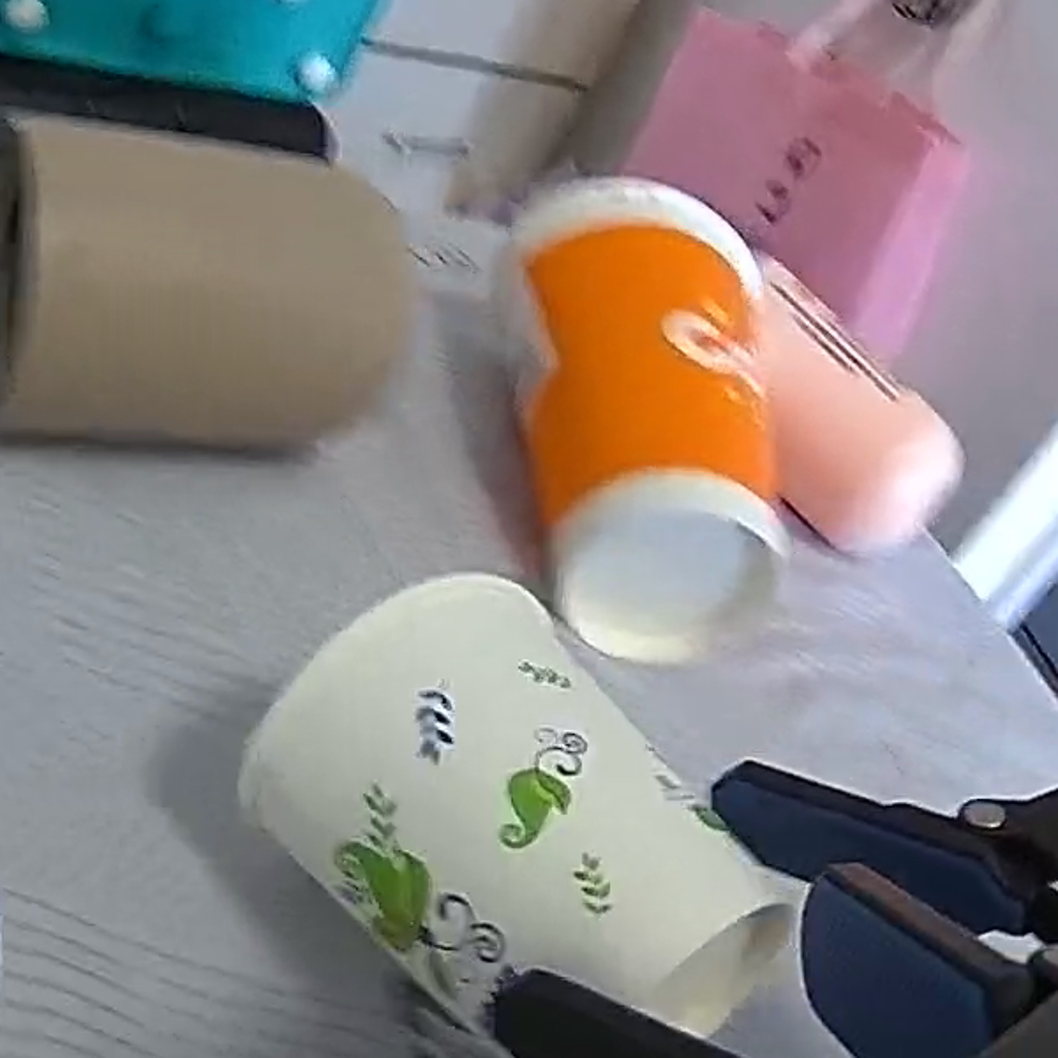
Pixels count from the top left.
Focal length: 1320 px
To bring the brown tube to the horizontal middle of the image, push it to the right.
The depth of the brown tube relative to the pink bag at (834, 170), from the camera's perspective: closer.
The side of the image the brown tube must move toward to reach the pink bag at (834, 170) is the right.
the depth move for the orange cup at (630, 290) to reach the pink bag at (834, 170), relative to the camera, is farther
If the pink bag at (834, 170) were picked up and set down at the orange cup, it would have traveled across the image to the left.
